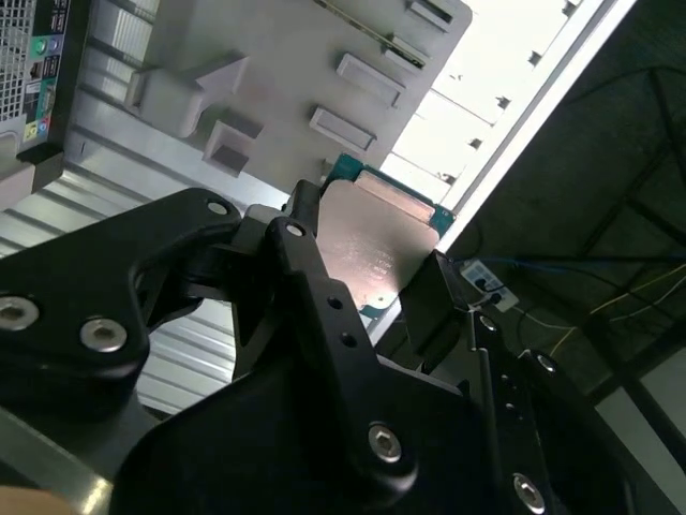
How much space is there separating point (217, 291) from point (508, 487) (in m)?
0.074

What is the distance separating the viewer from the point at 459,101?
1.190 feet

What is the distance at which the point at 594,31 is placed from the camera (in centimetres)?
33.2

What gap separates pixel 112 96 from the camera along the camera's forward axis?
36.7 centimetres

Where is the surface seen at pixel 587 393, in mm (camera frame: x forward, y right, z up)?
(1699, 997, -558)

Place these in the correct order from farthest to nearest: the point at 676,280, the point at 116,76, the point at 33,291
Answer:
the point at 676,280, the point at 116,76, the point at 33,291

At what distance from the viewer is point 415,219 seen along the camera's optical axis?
0.140 meters

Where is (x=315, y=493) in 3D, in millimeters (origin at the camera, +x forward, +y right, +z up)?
(59, -4, -33)

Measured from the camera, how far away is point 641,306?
145.1cm

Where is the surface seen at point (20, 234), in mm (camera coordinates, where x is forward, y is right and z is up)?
(438, -335, 22)

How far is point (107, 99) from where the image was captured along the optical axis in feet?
1.209

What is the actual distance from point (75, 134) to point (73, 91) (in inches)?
1.93

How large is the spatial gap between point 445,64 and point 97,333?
0.354 m

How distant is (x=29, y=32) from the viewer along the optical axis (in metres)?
0.293

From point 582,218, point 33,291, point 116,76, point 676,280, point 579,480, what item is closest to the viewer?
point 33,291

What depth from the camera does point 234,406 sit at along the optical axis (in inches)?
2.56

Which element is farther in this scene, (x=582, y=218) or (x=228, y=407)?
(x=582, y=218)

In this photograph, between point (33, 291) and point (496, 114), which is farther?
point (496, 114)

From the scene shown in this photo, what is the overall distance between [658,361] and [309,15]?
135.5 centimetres

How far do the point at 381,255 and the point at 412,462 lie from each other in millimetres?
91

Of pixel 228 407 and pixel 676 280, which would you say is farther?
pixel 676 280

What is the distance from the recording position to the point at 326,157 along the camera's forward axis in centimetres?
38.4

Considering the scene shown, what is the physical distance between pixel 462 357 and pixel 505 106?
320mm
